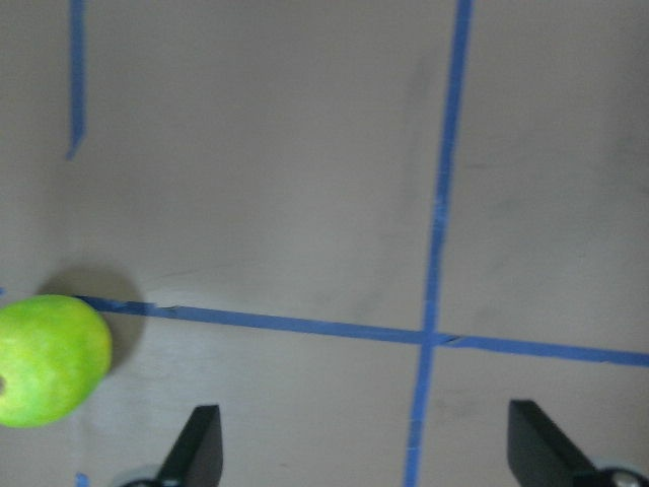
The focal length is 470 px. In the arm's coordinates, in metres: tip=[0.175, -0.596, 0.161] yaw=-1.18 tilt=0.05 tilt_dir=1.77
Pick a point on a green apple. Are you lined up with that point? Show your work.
Green apple: at (55, 339)
Spot straight below the gripper: (356, 303)
Gap right in the image ≈ -0.180 m
Gap up in the image ≈ -0.006 m
Image right, in the arm's axes = (cos(yaw), sin(yaw)) = (cos(-1.18), sin(-1.18)) = (0.381, -0.925)
Image up, in the arm's axes = (-sin(yaw), cos(yaw)) = (0.925, 0.381)
Move = gap right · image right + gap up · image up = -0.180 · (0.381, -0.925) + (-0.006) · (0.925, 0.381) = (-0.074, 0.164) m
Goal = tip + move = (0.175, -0.596) + (-0.074, 0.164) = (0.101, -0.432) m
Length of the move = √((-0.074)² + 0.164²) = 0.180 m
Lined up (within 0.02 m)? 0.180 ≥ 0.02, so no
